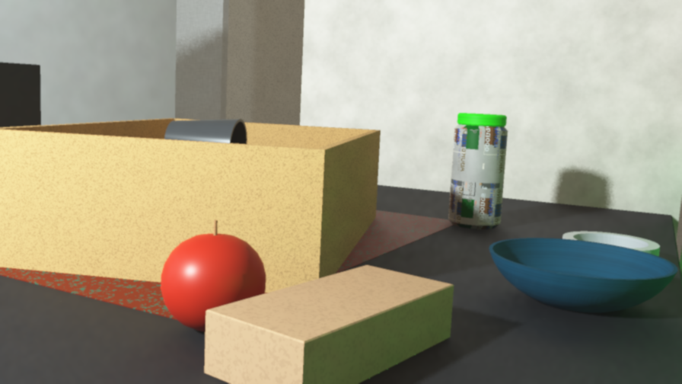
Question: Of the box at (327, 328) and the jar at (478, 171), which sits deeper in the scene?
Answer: The jar

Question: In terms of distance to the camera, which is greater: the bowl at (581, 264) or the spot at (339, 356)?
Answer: The bowl at (581, 264)

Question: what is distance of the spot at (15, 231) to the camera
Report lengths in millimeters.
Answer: 600 mm

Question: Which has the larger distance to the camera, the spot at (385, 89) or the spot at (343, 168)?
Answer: The spot at (385, 89)

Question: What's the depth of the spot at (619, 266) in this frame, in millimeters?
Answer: 628 mm

